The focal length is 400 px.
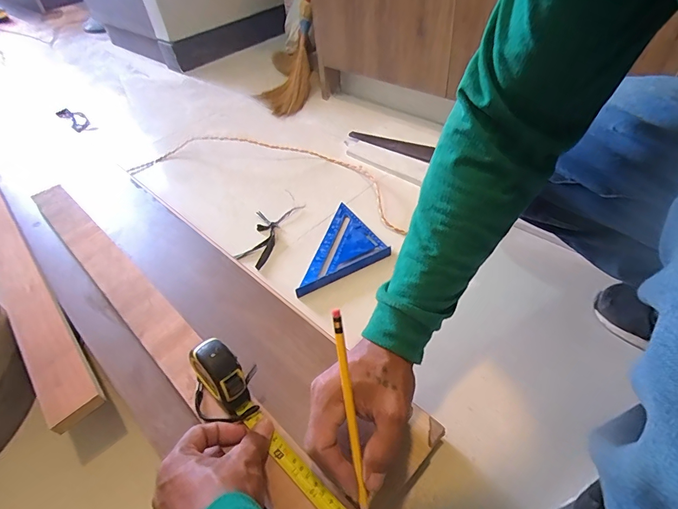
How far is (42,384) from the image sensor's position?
1.511 ft

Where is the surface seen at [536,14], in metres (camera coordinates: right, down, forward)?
(0.139, -0.170, 0.283)

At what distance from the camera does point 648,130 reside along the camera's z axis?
14.51 inches

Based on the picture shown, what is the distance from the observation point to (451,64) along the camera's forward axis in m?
0.822

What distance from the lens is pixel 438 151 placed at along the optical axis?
38.4 cm

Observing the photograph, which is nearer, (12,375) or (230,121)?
(12,375)

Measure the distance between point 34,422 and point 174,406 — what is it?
0.841 ft

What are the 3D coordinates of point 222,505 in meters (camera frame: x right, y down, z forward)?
(-0.081, 0.174, 0.279)

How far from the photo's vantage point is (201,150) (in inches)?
39.81

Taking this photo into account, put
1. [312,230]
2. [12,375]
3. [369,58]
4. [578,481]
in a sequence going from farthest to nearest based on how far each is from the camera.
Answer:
[369,58], [312,230], [12,375], [578,481]

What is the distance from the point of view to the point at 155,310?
0.533 meters

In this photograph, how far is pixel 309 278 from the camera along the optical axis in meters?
0.670

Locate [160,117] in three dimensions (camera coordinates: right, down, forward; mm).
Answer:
(-529, -406, 1191)

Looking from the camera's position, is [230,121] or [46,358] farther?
[230,121]

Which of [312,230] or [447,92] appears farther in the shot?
[447,92]

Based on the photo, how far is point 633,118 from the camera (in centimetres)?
38.0

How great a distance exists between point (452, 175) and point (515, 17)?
128mm

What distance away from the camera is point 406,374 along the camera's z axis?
14.16 inches

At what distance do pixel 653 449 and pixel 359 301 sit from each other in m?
0.566

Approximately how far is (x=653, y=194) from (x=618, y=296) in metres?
0.244

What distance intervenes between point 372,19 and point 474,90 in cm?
67.3

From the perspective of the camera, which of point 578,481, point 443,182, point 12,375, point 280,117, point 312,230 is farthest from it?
point 280,117

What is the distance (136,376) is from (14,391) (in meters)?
0.190
